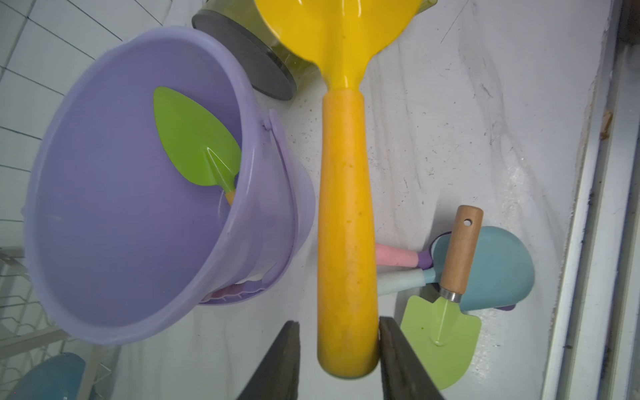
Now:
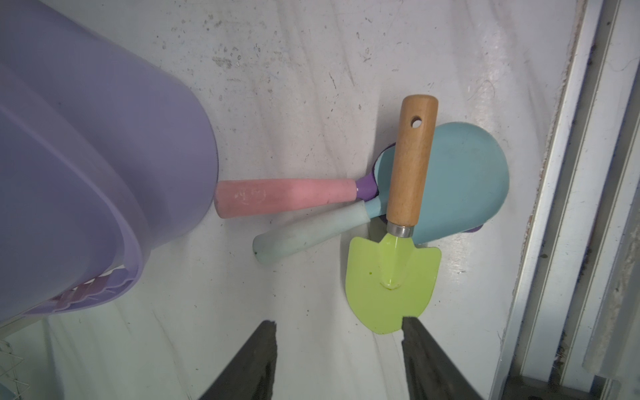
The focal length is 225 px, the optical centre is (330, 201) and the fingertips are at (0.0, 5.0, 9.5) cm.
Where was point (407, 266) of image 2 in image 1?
[453, 328]
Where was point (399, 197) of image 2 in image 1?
[452, 270]
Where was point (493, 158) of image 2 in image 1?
[522, 256]
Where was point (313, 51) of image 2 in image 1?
[394, 163]
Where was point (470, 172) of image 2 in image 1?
[504, 263]
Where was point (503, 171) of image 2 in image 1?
[529, 267]
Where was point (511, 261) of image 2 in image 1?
[540, 344]
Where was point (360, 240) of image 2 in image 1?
[417, 298]
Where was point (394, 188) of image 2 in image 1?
[449, 263]
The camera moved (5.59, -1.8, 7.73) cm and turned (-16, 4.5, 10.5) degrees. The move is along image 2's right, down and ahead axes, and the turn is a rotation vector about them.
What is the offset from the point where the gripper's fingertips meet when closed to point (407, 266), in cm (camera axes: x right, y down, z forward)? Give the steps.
In image 1: (453, 328)
Lens distortion: small, but non-square pixels can throw off triangulation
Depth ≈ 17.0 cm
Right of the camera ≈ 5.8 cm
Down from the camera ≈ 4.6 cm
Offset = (right, down, depth) − fingertips = (5.8, 4.6, 17.0) − (0.0, 5.0, 9.5) = (5.8, -0.4, 7.5) cm
If I closed now, would that point be between the fingertips? no
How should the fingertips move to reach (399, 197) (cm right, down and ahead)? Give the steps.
In image 1: (452, 270)
Lens distortion: small
With the camera's turn undone = (452, 270) rotated by (16, -4.5, -10.5) degrees = (431, 184)
Disparity in x = 431 − 399 = 32 px
Pixels from centre = 431 − 330 = 101 px
Depth = (focal length × move right − pixels from centre × move ahead) / disparity = (225 × 5.59 − 101 × 7.73) / 32 = (1257.75 − 780.73) / 32 = 477.02 / 32 = 14.9 cm
Right of the camera = (x − centre x) × depth / focal length = (399 − 330) × 14.9 / 225 = 4.6 cm
Down from the camera = (y − centre y) × depth / focal length = (197 − 201) × 14.9 / 225 = -0.3 cm
Offset = (right, down, depth) − fingertips = (4.6, -0.3, 14.9) − (0.0, 5.0, 9.5) = (4.6, -5.3, 5.4) cm
If I closed now, would that point be between the fingertips? no
